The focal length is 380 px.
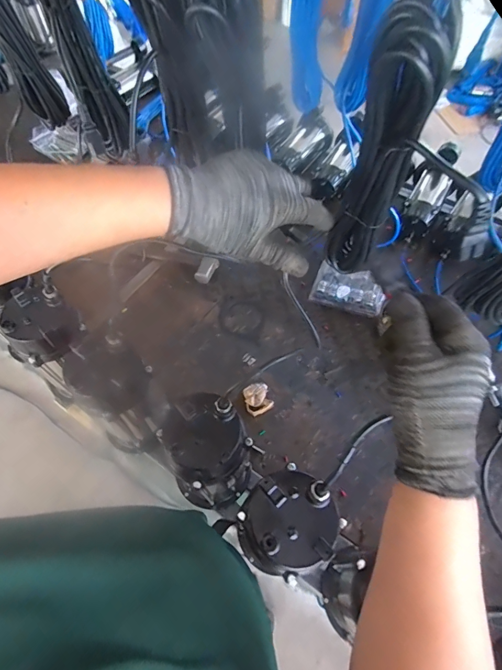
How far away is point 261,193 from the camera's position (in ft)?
1.138

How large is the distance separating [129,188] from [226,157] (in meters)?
0.105

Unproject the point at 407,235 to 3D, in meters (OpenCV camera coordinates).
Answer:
(0.422, -0.268, 1.035)

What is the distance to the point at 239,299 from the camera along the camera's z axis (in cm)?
95.5

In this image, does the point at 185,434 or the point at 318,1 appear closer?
the point at 185,434

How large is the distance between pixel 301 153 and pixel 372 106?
822mm

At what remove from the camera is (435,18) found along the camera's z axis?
0.982ft

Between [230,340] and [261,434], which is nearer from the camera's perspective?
[261,434]

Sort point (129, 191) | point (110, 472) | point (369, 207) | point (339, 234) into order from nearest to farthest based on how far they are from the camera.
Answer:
1. point (129, 191)
2. point (369, 207)
3. point (339, 234)
4. point (110, 472)

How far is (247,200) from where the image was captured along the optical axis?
345 mm

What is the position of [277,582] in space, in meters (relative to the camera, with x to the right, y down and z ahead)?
(0.093, 0.888, 1.368)

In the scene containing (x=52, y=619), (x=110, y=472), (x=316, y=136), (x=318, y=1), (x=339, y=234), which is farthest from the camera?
(x=110, y=472)

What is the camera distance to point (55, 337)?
0.618 metres

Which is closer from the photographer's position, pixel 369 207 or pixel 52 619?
pixel 52 619

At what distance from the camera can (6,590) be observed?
0.232m

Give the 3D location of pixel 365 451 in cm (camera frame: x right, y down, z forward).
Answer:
(22.5, 23.0, 75.8)

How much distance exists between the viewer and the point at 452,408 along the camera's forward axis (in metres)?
0.286

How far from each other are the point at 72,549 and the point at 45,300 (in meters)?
0.448

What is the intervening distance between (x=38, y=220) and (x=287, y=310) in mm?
698

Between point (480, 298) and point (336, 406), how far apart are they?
39.2cm

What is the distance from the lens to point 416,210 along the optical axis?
3.259 ft

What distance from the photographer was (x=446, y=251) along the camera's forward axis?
1.002 m

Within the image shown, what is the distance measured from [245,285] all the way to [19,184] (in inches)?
28.32
